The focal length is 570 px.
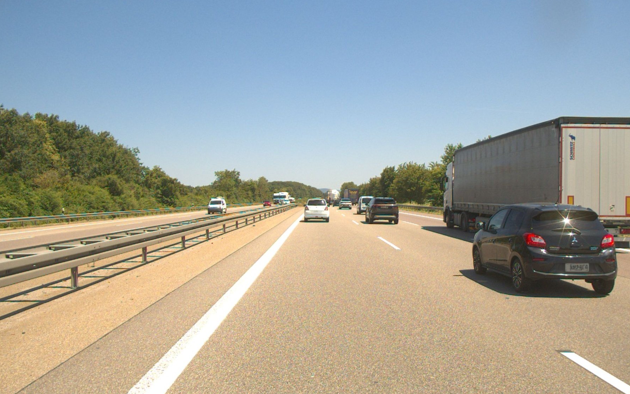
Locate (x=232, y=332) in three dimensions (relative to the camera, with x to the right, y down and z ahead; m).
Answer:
(-0.95, 1.49, 6.63)

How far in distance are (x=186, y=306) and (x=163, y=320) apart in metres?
0.85

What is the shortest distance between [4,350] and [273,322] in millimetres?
2902

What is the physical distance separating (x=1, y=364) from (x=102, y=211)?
64.4 metres

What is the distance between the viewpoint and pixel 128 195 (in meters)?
73.4

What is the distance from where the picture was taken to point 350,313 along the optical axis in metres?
7.71

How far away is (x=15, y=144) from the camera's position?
70.0m

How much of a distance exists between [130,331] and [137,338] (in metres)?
0.32

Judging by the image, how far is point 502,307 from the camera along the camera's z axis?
26.7ft

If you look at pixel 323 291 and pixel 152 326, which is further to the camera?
pixel 323 291

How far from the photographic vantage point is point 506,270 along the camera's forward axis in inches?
407

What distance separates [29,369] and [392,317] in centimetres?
426

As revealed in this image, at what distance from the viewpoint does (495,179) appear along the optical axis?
23.8 metres

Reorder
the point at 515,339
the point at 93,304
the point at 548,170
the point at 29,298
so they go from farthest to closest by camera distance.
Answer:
the point at 548,170 > the point at 29,298 > the point at 93,304 > the point at 515,339

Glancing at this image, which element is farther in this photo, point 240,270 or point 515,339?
point 240,270

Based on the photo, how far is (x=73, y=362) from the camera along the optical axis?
17.5 ft

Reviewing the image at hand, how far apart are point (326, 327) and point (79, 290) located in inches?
196

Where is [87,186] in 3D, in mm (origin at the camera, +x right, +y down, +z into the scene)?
(-28410, -1244, 71896)

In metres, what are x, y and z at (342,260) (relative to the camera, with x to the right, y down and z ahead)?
(0.69, 1.52, 14.42)

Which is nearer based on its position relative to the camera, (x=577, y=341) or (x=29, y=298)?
(x=577, y=341)

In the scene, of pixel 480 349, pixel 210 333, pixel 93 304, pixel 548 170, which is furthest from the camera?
pixel 548 170

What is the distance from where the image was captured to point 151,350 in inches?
229

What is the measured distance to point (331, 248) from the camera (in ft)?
58.4
